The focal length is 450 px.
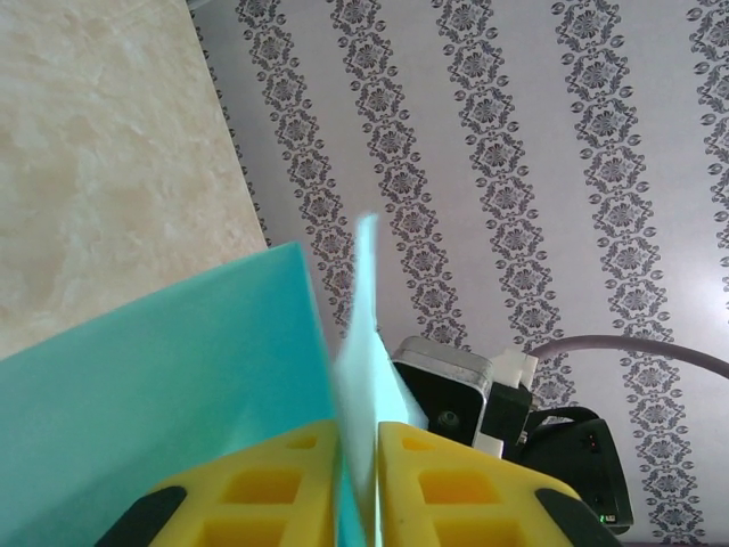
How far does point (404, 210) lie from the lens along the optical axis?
0.654 m

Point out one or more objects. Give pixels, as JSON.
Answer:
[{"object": "paper", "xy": [171, 388]}]

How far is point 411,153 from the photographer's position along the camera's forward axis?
628 millimetres

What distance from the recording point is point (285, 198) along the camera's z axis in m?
0.698

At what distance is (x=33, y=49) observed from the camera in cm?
36.5

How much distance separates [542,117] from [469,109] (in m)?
0.093

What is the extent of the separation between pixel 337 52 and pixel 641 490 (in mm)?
788

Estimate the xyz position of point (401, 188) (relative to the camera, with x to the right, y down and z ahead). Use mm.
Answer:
(64, -128, 647)

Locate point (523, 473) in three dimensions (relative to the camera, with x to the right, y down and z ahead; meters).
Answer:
(0.025, 0.030, 0.067)

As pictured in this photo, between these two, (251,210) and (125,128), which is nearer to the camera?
(125,128)

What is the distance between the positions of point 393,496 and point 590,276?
63.2 cm

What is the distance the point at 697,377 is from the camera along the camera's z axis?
2.002 ft

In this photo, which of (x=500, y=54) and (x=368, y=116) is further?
(x=368, y=116)

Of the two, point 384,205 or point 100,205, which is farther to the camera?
point 384,205

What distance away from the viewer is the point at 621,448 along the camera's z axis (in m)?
0.668

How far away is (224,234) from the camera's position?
0.564m

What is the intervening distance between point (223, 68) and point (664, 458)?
34.34 inches

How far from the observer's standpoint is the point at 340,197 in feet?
2.213
